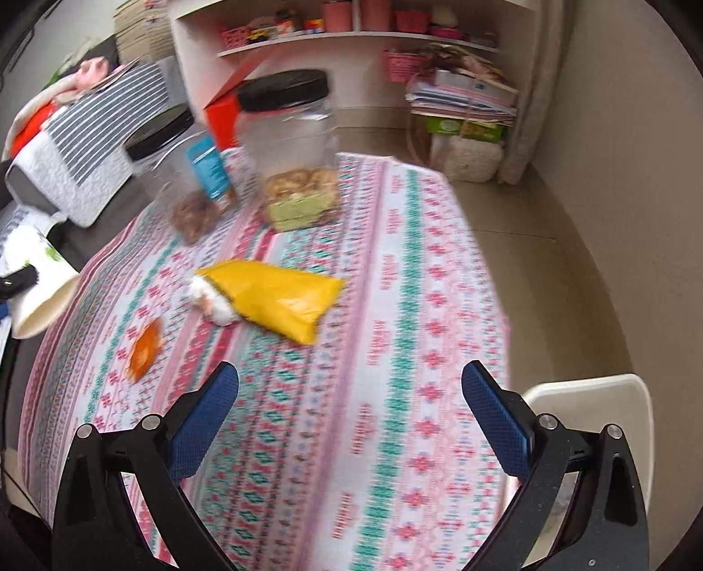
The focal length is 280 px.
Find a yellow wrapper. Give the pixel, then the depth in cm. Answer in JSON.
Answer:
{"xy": [280, 298], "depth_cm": 23.1}

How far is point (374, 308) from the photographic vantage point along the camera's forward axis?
24.3 cm

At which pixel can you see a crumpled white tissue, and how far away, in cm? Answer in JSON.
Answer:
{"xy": [208, 301], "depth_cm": 22.6}

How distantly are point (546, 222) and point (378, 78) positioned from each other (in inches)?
32.86

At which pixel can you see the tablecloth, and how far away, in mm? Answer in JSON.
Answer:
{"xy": [396, 354], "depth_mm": 219}

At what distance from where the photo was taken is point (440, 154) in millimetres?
745

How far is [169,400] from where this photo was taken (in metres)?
0.20

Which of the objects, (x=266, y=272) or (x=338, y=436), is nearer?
(x=338, y=436)

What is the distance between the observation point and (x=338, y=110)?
99.8cm

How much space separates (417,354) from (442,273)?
88 millimetres

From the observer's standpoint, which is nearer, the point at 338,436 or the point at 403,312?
the point at 338,436

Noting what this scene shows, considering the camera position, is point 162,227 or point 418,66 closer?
point 162,227

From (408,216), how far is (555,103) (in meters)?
0.77

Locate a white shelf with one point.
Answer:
[351,36]

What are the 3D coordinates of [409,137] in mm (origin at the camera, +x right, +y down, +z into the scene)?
(193, -493, 809)

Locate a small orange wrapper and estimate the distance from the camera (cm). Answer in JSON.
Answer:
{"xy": [143, 348], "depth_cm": 21.5}

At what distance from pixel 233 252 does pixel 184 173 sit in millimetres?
111

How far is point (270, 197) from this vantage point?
0.903 ft

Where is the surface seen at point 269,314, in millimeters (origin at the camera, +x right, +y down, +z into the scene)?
(-69, 24, 223)

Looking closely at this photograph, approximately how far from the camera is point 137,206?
2.230ft

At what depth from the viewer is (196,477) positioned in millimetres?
159

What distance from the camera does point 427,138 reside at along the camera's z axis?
763 millimetres
